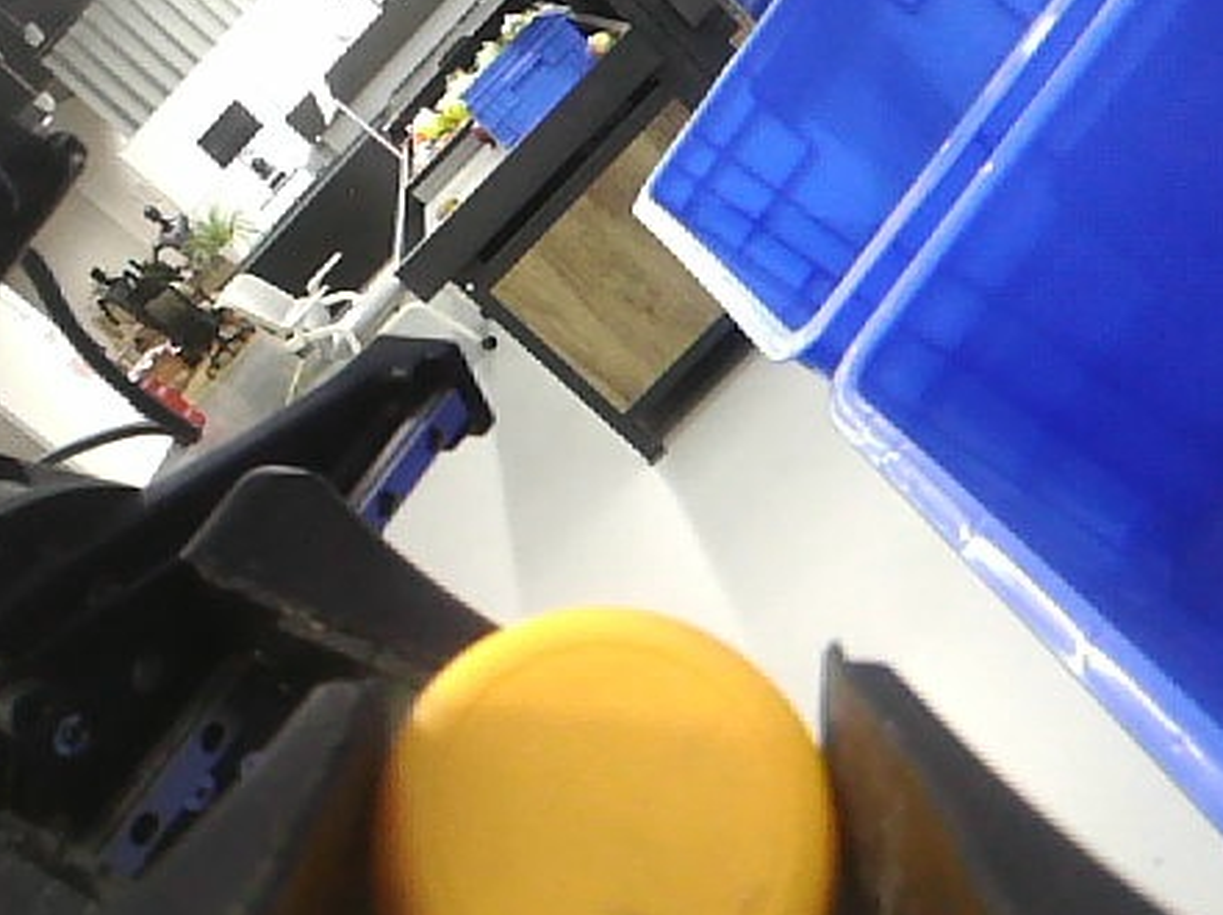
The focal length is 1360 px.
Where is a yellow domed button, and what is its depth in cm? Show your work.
Location: (608, 813)
Opposite edges: (378, 851), (833, 851)
Span in the image = 833 - 378 = 455 px
Physical span ~ 3.5 cm
Distance = focal length * physical span / span in the image = 1360 * 3.5 / 455 = 10.5 cm
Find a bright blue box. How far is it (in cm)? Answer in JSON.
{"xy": [1060, 378], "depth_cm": 52.2}
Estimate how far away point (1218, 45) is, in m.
0.49
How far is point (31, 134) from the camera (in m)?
0.21
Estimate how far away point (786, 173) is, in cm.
94.8
